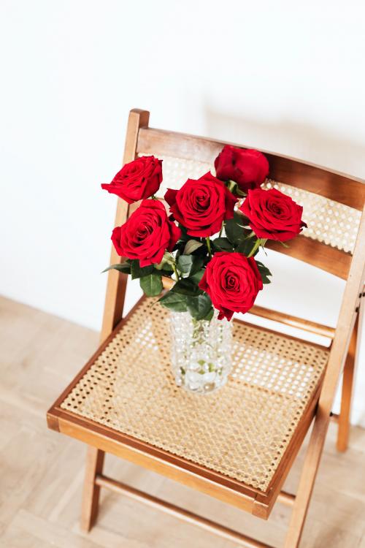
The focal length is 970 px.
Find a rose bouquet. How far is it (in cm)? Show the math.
Location: (202, 233)
Edge pixels: (114, 246), (301, 214)
Apparent size = √((301 − 114)² + (246 − 214)²) = 190 px
True size ≈ 28.0 cm
Distance from the camera = focal length × true size / apparent size = 970 × 28.0 / 190 = 142.9 cm
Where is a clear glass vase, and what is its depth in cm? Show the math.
Location: (200, 352)
Edge pixels: (188, 312), (206, 393)
Apparent size = √((206 − 188)² + (393 − 312)²) = 83 px
True size ≈ 14.2 cm
Distance from the camera = focal length × true size / apparent size = 970 × 14.2 / 83 = 166.0 cm
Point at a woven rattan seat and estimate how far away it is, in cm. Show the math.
Location: (196, 419)
Edge pixels: (80, 380), (304, 411)
Apparent size = √((304 − 80)² + (411 − 380)²) = 226 px
True size ≈ 38.8 cm
Distance from the camera = focal length × true size / apparent size = 970 × 38.8 / 226 = 166.5 cm
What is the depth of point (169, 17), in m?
1.75
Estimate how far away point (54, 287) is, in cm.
236.6
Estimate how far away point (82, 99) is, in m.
1.94
